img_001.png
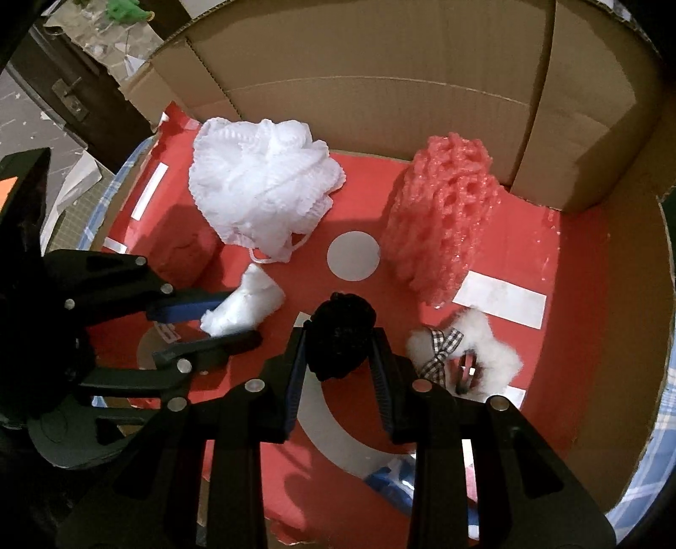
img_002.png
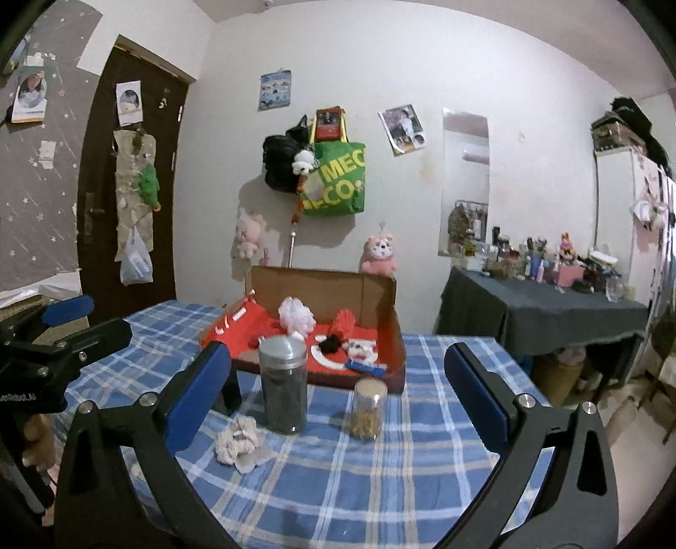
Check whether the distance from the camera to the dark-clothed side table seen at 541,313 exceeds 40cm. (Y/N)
Y.

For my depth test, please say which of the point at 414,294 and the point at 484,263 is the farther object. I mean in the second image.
The point at 414,294, by depth.

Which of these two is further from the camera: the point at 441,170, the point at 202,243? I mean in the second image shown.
The point at 202,243 lies farther out.

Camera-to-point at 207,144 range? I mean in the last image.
I'd say 145.6cm.

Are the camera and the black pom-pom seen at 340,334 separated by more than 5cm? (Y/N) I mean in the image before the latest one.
Y.

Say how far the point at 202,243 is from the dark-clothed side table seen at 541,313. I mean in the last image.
188.5cm

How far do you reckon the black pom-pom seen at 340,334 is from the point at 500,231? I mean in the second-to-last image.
Just about 11.4cm.

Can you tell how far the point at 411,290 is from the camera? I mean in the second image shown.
It's about 147.0cm away.

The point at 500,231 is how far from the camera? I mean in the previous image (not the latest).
That's 13.5cm.

